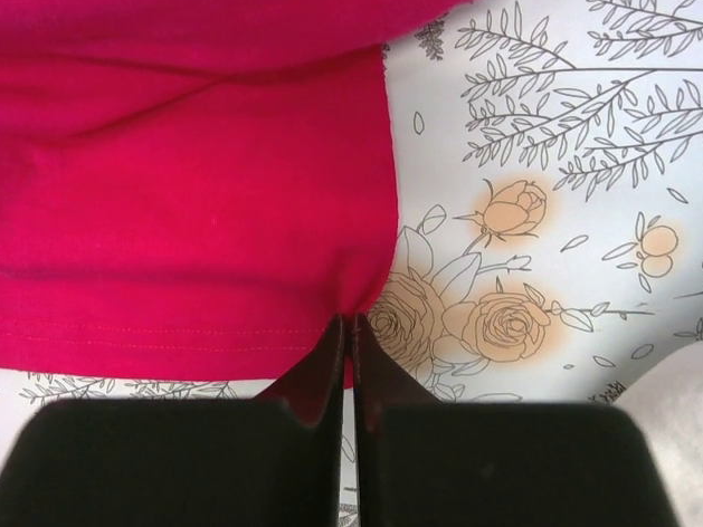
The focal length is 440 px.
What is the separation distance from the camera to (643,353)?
142 mm

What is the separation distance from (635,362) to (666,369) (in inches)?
0.93

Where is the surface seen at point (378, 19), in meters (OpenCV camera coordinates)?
(0.007, -0.065, 0.117)

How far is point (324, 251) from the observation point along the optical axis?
0.144 metres

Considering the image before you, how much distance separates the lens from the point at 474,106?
0.127m

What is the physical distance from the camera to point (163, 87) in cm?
13.3

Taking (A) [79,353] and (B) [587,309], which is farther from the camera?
(A) [79,353]

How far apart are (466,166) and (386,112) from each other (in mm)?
29

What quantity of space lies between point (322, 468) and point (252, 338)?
0.115 metres

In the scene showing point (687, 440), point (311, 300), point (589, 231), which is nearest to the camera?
point (687, 440)

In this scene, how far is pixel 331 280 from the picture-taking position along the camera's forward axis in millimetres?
149

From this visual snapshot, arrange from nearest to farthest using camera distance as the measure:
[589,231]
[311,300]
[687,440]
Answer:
[687,440] < [589,231] < [311,300]

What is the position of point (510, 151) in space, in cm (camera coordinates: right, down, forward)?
(4.7, -3.3, 12.9)

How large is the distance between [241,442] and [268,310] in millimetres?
126

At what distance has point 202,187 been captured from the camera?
14.1cm

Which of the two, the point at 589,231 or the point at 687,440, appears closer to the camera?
the point at 687,440

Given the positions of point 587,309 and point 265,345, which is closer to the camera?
point 587,309

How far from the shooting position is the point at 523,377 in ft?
0.496

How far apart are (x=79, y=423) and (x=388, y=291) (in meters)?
0.120

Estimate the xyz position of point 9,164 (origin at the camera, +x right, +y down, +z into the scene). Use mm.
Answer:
(-114, -33, 146)

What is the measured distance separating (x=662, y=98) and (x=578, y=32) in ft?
0.097

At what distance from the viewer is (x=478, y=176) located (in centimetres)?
13.3

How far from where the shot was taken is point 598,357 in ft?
0.475
